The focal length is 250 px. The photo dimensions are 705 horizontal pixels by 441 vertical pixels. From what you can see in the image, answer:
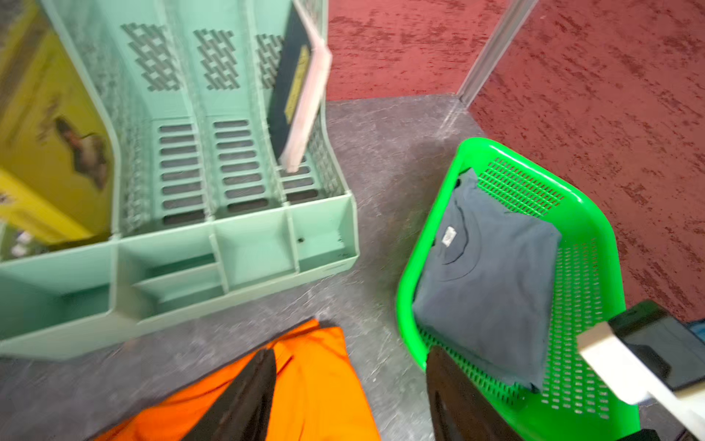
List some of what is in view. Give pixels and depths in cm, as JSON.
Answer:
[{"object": "slate grey-blue folded t-shirt", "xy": [492, 282], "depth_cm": 38.1}, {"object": "green basket", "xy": [595, 214], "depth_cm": 40.1}, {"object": "dark book", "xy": [294, 87], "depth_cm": 33.4}]

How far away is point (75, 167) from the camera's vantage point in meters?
0.249

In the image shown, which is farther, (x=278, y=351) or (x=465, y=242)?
(x=465, y=242)

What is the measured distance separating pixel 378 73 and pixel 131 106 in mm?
461

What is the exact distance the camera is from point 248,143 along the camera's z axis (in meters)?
0.427

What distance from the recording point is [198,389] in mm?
256

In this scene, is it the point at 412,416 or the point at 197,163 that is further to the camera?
the point at 197,163

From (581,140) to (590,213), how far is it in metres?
0.178

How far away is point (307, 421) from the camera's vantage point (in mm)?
258

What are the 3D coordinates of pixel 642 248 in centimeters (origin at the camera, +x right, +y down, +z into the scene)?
(52.9, 5.1, 44.6)

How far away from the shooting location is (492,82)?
0.640 metres

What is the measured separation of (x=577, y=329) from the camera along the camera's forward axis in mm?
332

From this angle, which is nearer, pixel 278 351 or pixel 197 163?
pixel 278 351

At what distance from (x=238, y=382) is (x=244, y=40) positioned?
42.5 cm

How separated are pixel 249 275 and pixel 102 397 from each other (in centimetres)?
16.8

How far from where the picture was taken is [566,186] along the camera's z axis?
1.368 feet

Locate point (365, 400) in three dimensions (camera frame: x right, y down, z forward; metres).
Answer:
(0.018, 0.190, 0.277)

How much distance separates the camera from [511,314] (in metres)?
0.362
